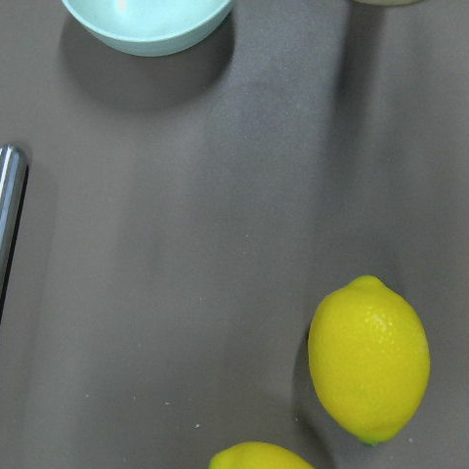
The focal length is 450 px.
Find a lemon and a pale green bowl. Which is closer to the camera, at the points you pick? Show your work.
Lemon: at (366, 344), depth ≈ 23.9 cm
Pale green bowl: at (149, 28), depth ≈ 34.4 cm
Comparison: 23.9 < 34.4
Closer: lemon
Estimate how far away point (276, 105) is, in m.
0.328
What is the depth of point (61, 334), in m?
0.319
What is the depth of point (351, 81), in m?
0.325
